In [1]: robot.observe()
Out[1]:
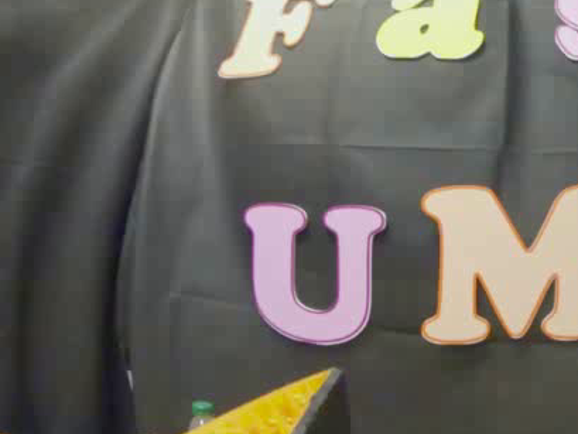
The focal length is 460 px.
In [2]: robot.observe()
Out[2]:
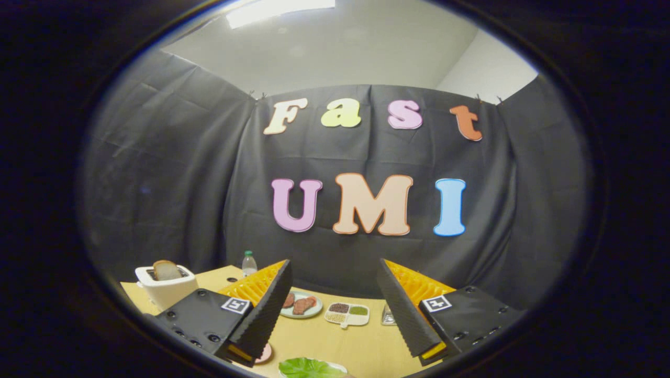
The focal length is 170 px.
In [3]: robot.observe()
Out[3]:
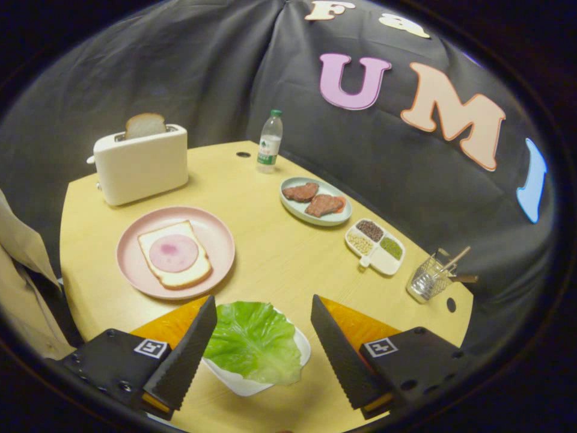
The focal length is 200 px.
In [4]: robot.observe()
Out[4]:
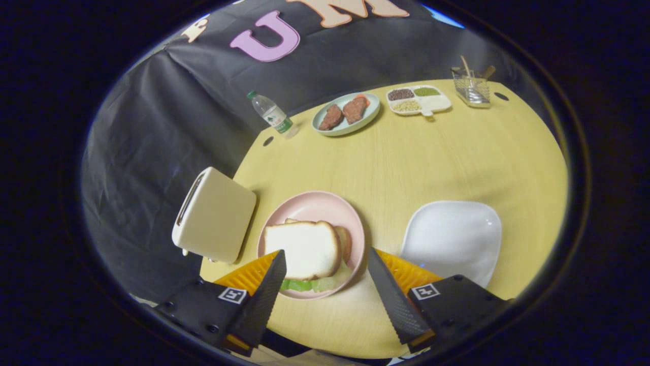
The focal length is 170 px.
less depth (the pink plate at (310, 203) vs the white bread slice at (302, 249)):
The white bread slice
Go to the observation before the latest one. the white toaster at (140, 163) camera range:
12.2 in
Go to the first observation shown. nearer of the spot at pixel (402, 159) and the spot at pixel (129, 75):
The spot at pixel (402, 159)
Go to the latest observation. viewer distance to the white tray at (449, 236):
6.6 in
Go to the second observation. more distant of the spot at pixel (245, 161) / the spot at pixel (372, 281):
The spot at pixel (245, 161)
